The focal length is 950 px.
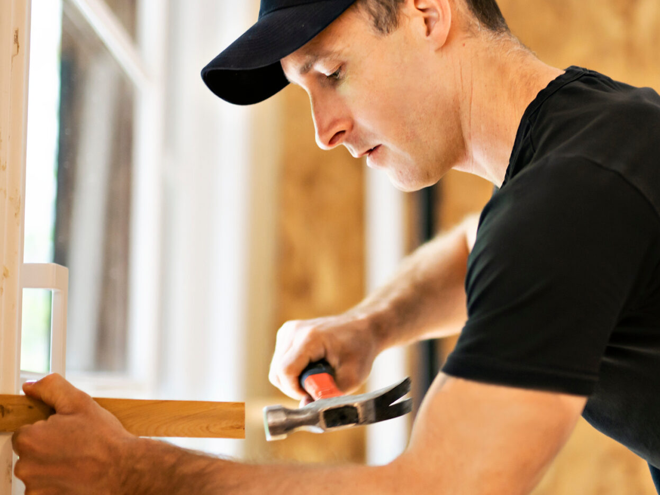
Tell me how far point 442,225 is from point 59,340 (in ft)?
7.66

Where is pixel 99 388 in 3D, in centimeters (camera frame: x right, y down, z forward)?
(-39, 24, 167)

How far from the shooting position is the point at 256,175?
308cm

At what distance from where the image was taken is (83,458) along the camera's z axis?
2.92 feet

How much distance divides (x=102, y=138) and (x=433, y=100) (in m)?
0.84

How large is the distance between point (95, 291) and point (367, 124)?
794mm

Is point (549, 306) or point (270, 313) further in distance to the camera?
point (270, 313)

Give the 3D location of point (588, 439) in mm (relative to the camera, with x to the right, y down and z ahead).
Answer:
(886, 662, 3180)

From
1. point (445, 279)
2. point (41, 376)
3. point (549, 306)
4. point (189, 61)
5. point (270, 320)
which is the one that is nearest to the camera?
point (549, 306)

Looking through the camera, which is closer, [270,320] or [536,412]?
[536,412]

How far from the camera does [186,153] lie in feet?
8.58

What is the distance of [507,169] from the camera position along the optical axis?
1.01 meters

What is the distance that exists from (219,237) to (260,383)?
20.7 inches

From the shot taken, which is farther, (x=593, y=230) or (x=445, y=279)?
(x=445, y=279)

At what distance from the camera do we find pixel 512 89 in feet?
3.65

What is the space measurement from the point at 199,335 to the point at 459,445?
196 centimetres

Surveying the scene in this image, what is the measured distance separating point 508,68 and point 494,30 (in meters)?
0.07

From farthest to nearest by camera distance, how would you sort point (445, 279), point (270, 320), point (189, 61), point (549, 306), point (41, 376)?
1. point (270, 320)
2. point (189, 61)
3. point (445, 279)
4. point (41, 376)
5. point (549, 306)

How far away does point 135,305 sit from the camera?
2067 mm

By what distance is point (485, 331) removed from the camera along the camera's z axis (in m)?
0.77

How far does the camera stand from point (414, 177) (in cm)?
123

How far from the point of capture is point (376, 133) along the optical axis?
1187 mm

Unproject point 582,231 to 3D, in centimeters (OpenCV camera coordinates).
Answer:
(21, -1, 78)
